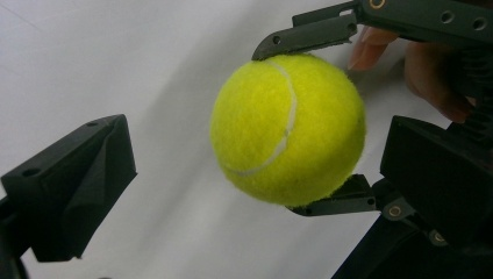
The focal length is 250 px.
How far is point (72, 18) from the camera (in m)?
0.148
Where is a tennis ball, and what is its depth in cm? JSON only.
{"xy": [288, 130], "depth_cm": 9.0}
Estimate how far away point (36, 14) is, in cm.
14.5
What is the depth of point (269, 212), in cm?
19.6
